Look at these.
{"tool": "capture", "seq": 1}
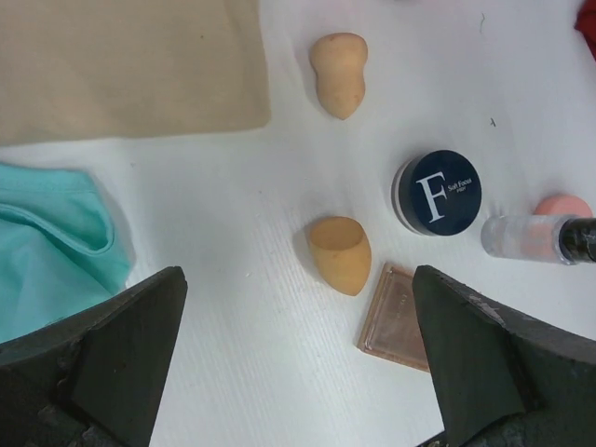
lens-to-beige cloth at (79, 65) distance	23 cm
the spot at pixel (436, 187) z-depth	29 cm
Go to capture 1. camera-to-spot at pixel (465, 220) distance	30 cm
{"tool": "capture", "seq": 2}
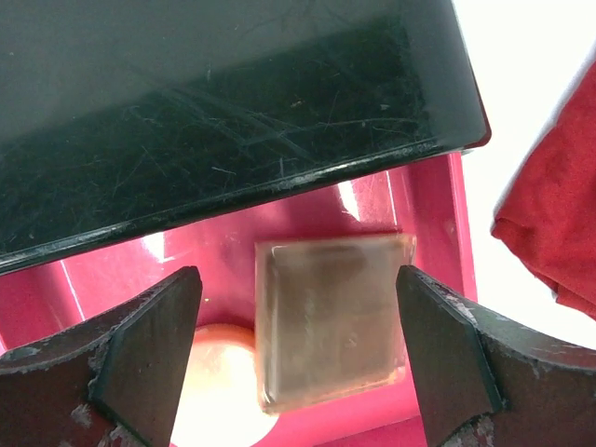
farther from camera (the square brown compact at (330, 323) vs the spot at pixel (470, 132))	the square brown compact at (330, 323)
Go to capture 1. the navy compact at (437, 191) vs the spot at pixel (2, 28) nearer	the spot at pixel (2, 28)
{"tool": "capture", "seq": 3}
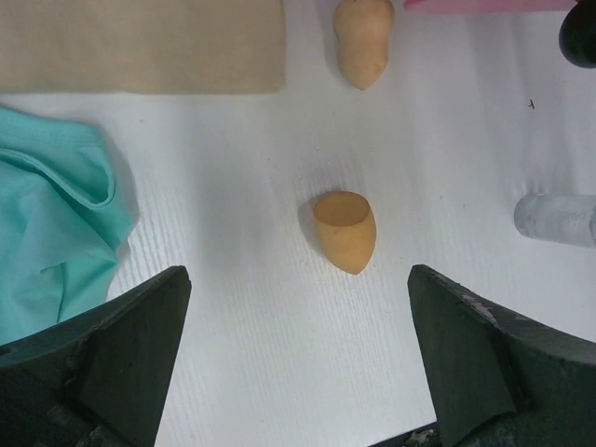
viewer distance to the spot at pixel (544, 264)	32 cm
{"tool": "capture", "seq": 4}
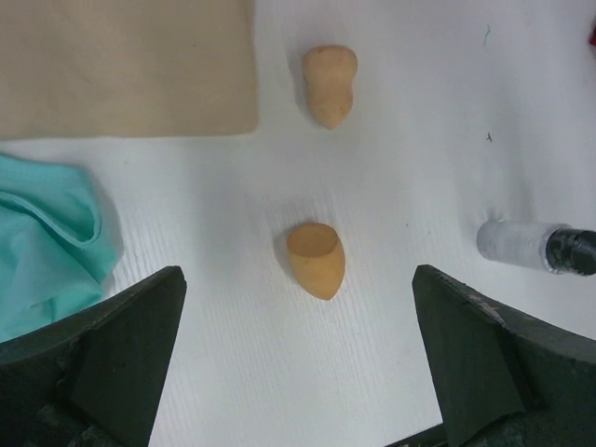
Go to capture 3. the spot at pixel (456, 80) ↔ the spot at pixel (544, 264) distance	16 cm
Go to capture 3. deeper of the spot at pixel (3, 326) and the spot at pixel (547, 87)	the spot at pixel (547, 87)
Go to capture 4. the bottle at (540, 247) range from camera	27 cm
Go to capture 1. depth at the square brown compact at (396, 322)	30 cm
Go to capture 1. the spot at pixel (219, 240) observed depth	27 cm
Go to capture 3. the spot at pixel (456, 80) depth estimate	29 cm
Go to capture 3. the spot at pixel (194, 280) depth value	27 cm
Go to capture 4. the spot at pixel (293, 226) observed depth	30 cm
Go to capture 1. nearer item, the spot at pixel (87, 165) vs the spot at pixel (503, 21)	the spot at pixel (87, 165)
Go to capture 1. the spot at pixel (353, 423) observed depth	30 cm
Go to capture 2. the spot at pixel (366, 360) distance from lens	16 cm
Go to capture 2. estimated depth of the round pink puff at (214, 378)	16 cm
